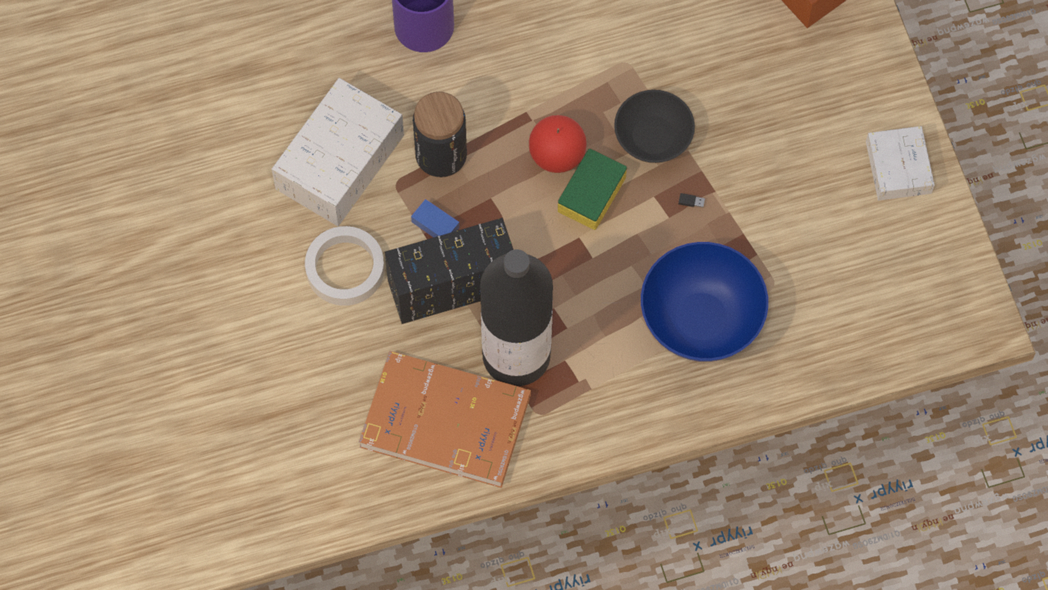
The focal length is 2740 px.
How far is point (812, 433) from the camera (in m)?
4.387
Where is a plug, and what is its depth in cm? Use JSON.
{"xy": [691, 201], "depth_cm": 359.9}
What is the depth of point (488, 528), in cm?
432.5
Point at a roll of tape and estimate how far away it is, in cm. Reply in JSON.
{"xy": [340, 237], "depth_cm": 356.7}
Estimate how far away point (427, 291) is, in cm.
346.5
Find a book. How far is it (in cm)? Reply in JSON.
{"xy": [445, 418], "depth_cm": 346.8}
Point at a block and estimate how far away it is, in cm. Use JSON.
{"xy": [433, 220], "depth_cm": 357.4}
